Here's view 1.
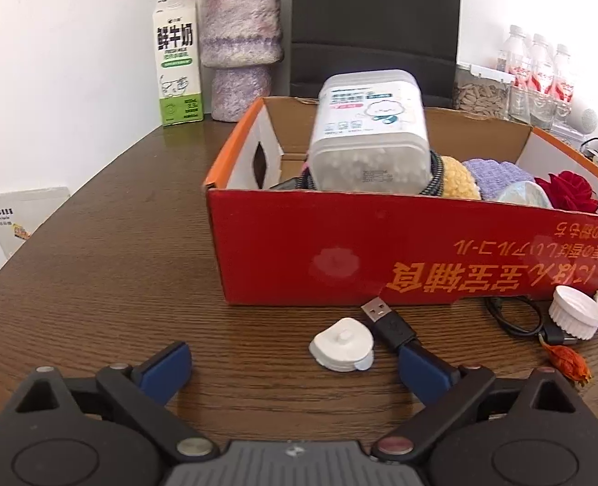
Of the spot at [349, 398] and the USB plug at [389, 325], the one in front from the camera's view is the spot at [349, 398].
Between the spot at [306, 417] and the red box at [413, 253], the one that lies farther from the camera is the red box at [413, 253].
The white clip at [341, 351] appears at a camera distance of 15.0cm.
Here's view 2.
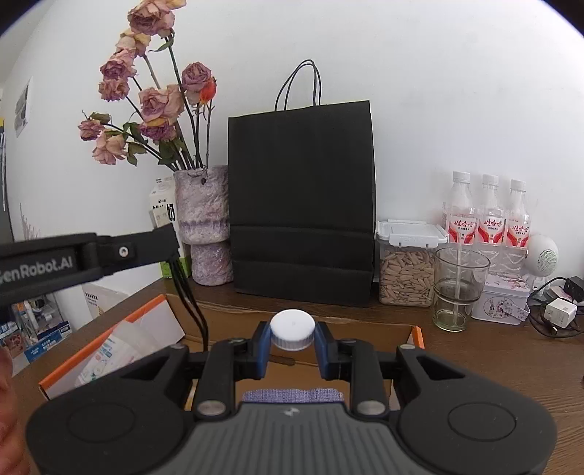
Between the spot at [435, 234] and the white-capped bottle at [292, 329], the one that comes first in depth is the white-capped bottle at [292, 329].
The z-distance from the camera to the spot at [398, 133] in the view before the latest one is 15.9cm.
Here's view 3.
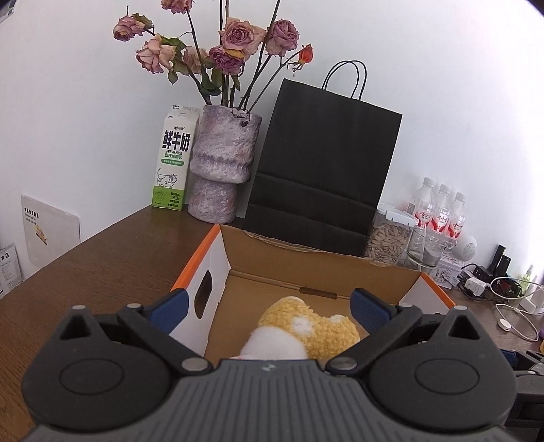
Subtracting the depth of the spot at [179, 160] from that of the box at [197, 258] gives -26.7cm.
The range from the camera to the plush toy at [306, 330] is 20.2cm.
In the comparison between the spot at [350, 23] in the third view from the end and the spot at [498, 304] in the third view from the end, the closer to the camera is the spot at [498, 304] in the third view from the end.
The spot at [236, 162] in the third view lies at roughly 48.2cm from the camera.
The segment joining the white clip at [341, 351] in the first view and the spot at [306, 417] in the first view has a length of 3.5cm.
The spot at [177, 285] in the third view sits 18.7cm from the camera.
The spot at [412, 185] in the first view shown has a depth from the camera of 17.3cm.
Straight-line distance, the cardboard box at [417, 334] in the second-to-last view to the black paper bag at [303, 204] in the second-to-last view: 26.7cm.
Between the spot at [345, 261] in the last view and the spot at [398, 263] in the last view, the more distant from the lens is the spot at [398, 263] in the last view.
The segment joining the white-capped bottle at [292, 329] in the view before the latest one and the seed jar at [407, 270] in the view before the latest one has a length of 32.6cm.
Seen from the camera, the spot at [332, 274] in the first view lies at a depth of 17.2cm.
